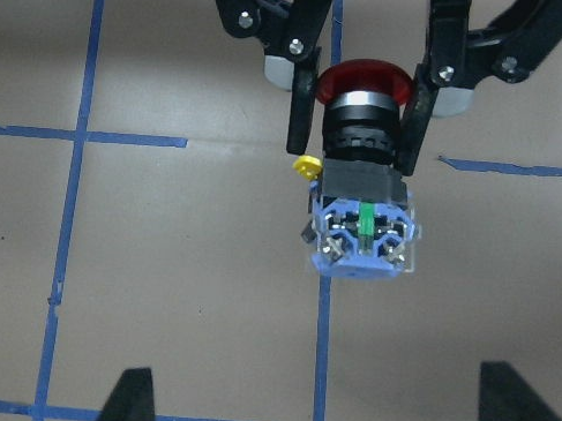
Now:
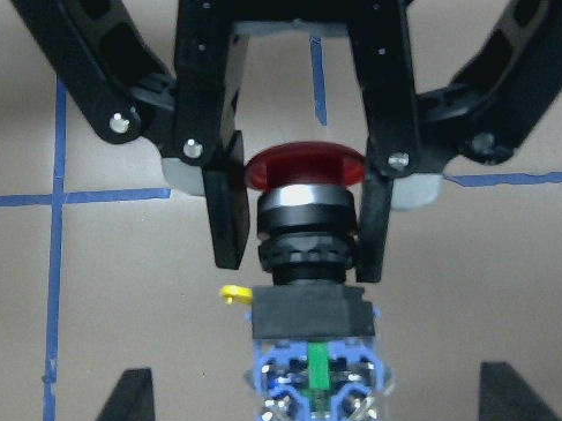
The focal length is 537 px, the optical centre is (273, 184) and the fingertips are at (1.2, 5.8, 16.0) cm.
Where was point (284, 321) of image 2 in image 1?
[345, 185]
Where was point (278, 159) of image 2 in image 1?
[345, 73]
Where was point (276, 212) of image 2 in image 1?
[343, 110]
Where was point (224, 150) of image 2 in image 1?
[314, 55]
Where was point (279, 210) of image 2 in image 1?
[346, 108]
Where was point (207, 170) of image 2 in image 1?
[299, 69]
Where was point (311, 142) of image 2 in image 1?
[373, 60]
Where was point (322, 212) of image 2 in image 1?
[378, 113]
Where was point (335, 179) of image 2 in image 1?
[389, 91]
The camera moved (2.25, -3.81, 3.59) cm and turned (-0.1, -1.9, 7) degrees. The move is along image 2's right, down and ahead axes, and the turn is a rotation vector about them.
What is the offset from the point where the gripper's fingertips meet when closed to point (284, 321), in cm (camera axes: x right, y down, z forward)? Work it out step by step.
Same point in image 1: (345, 185)
Lens distortion: small
With the camera's turn undone = (345, 185) rotated by (0.1, 1.9, -7) degrees = (363, 174)
Disparity in y = 174 - 321 = -147 px
Pixels from centre = 174 - 184 = -10 px
Depth = (focal length * move down - pixels from centre * move ahead) / disparity = (537 * (-3.81) - (-10) * 3.59) / (-147) = (-2045.97 - (-35.9)) / (-147) = -2010.07 / (-147) = 13.7 cm
Right of the camera = (x - centre x) * depth / focal length = (284 - 273) * 13.7 / 537 = 0.3 cm
Down from the camera = (y - centre y) * depth / focal length = (321 - 184) * 13.7 / 537 = 3.5 cm
From the fingertips = (right, down, depth) - fingertips = (0.3, 3.5, 13.7) - (1.2, 5.8, 16.0) = (-0.9, -2.3, -2.3) cm
Would the fingertips close on that exact spot? no
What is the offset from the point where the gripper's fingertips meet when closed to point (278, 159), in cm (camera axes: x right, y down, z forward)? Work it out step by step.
Same point in image 1: (345, 73)
Lens distortion: small
With the camera's turn undone = (345, 73) rotated by (0.1, 1.9, -7) degrees = (349, 62)
Disparity in y = 62 - 159 = -97 px
Pixels from centre = 62 - 184 = -122 px
Depth = (focal length * move down - pixels from centre * move ahead) / disparity = (537 * (-3.81) - (-122) * 3.59) / (-97) = (-2045.97 - (-437.98)) / (-97) = -1607.99 / (-97) = 16.6 cm
Right of the camera = (x - centre x) * depth / focal length = (278 - 273) * 16.6 / 537 = 0.2 cm
Down from the camera = (y - centre y) * depth / focal length = (159 - 184) * 16.6 / 537 = -0.8 cm
From the fingertips = (right, down, depth) - fingertips = (0.2, -0.8, 16.6) - (1.2, 5.8, 16.0) = (-1.0, -6.6, 0.6) cm
Would the fingertips close on that exact spot? no
